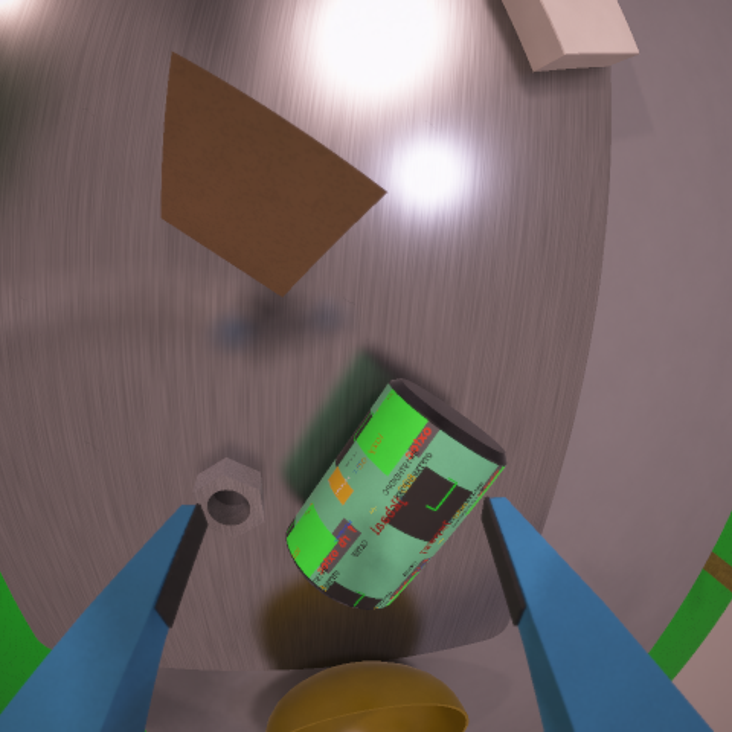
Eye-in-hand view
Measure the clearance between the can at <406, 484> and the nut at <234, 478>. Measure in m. 0.014m
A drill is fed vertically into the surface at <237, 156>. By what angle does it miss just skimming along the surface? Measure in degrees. 26°
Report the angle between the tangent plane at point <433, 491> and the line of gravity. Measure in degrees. 78°
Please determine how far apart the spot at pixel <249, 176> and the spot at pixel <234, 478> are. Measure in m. 0.155m
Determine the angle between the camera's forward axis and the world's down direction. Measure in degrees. 20°
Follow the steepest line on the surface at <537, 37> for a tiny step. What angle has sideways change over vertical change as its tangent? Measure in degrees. 0°
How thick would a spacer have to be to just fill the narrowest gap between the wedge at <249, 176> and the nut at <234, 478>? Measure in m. 0.098m
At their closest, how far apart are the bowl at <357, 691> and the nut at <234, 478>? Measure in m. 0.144m
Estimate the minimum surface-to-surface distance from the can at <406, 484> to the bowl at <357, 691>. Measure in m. 0.099m
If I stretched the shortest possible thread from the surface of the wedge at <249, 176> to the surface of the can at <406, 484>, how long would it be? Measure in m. 0.067m
